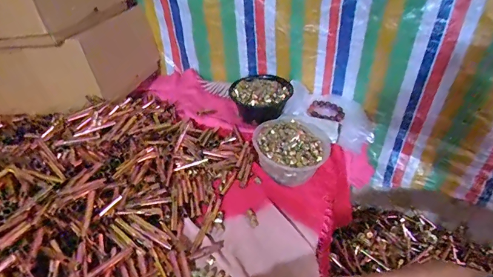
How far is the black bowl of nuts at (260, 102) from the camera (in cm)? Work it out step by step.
Edges: (228, 93), (293, 93)
True size ≈ 17.1 cm
Size in the image = 293 - 228 = 65 px
Focal length ≈ 340 px
Distance = focal length × true size / size in the image = 340 × 17.1 / 65 = 89.4 cm
